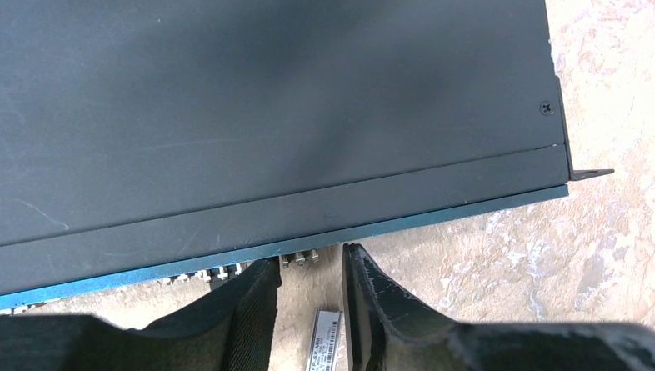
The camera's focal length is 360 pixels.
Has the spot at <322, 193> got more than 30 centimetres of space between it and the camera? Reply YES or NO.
NO.
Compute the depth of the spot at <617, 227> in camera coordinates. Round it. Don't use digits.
Nineteen centimetres.
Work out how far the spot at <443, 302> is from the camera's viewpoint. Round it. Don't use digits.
Eighteen centimetres.
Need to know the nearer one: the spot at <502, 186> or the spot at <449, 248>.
The spot at <502, 186>.
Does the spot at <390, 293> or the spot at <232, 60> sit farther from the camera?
The spot at <232, 60>.
